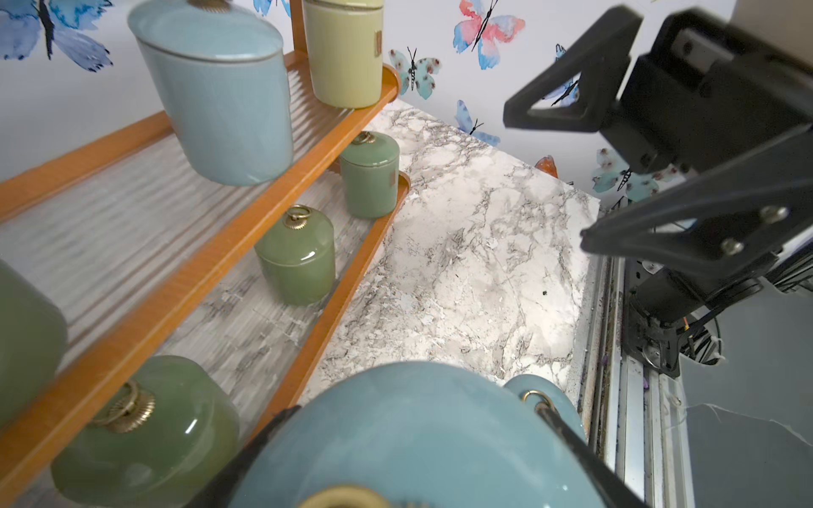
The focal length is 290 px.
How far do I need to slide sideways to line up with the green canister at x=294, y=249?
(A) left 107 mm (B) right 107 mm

(A)

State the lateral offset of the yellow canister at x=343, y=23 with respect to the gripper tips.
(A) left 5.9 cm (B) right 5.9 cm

(A)

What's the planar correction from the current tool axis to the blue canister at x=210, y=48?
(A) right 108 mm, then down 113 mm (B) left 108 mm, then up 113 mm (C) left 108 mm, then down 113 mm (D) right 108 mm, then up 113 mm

(B)

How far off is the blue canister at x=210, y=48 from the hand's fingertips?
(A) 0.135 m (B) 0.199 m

(B)

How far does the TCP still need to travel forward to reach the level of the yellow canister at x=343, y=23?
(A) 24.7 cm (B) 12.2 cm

(A)

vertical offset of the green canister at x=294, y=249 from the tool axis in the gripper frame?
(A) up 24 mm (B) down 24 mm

(B)

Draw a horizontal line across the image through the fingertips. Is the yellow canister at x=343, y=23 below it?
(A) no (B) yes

(A)

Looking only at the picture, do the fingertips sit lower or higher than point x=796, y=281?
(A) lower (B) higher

(A)

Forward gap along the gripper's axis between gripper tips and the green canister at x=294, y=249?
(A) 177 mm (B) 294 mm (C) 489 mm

(A)

